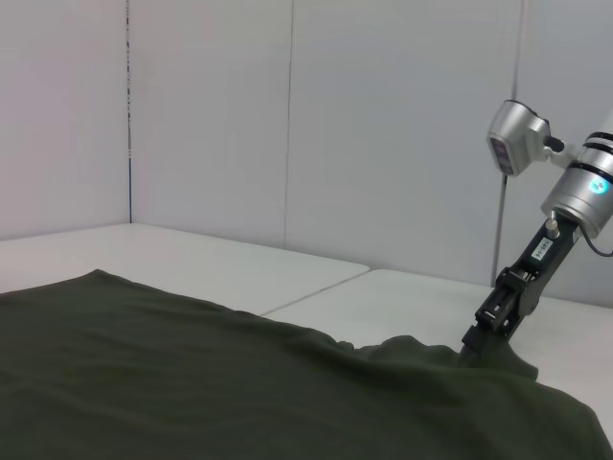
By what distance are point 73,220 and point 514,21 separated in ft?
2.677

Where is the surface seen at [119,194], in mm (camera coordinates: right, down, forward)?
(-360, -78, 1167)

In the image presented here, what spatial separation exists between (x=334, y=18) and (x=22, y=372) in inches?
26.43

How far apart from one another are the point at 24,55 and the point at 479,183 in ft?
2.484

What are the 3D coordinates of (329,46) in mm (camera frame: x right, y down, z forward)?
(47, -293, 918)

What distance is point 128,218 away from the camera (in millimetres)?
1195

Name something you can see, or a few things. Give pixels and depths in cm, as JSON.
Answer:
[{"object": "pale wall", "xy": [287, 115], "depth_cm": 97.9}]

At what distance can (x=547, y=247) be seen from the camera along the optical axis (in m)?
0.562

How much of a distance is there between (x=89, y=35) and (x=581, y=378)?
3.137 ft

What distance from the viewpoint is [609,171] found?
559 mm

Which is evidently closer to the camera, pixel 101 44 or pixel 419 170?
pixel 419 170

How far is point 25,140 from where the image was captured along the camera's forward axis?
0.999 meters

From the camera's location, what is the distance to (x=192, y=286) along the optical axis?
78.2 cm

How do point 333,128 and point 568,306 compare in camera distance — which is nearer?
point 568,306

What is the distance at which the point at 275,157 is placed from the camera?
100.7 centimetres

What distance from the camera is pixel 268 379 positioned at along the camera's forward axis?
1.650 feet

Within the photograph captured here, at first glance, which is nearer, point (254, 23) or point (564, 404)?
point (564, 404)

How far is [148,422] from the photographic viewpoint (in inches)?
16.95
